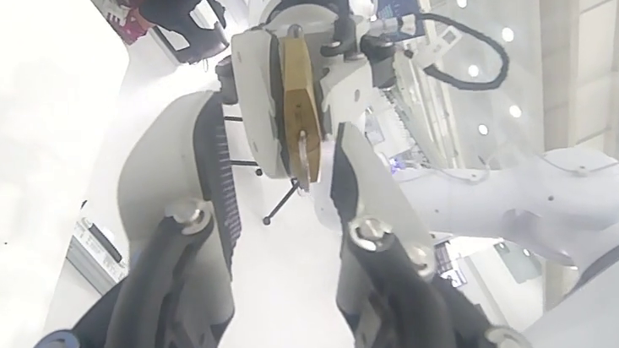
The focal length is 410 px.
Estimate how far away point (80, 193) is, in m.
0.369
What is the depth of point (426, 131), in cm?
541.2
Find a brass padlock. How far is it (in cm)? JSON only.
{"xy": [298, 97], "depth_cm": 13.8}
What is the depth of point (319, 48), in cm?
18.0
